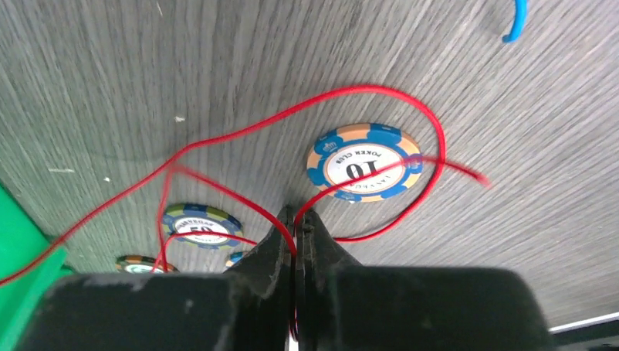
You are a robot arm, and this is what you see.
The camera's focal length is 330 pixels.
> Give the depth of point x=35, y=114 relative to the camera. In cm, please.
10.9 cm
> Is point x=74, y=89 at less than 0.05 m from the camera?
no
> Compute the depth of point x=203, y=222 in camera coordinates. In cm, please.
15.5 cm
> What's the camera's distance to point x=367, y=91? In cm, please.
9.2 cm
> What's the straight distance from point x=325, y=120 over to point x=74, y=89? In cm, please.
7.7 cm
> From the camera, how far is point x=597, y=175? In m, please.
0.116 m
